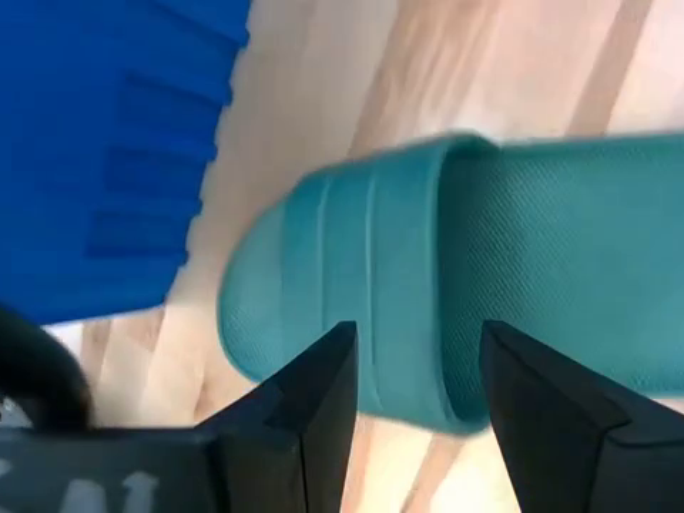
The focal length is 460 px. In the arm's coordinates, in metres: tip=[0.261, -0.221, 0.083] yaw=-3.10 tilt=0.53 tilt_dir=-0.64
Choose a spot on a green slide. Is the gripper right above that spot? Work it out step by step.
Green slide: pixel (637, 244)
Where the gripper would land: (477, 312)
Gap right in the picture ≈ 0.050 m
Gap up in the picture ≈ 0.023 m
Picture right, in the arm's axes = (cos(yaw), sin(yaw)) = (cos(-3.10), sin(-3.10)) = (-0.999, -0.042)
Picture up, in the arm's axes = (-sin(yaw), cos(yaw)) = (0.042, -0.999)
Move = gap right × picture right + gap up × picture up = 0.050 × (-0.999, -0.042) + 0.023 × (0.042, -0.999) = (-0.049, -0.025) m
New position = tip + move = (0.261, -0.221) + (-0.049, -0.025) = (0.212, -0.246) m
Length of the move = √((-0.049)² + (-0.025)²) = 0.055 m
Lined up (within 0.02 m)? 0.055 ≥ 0.02, so no
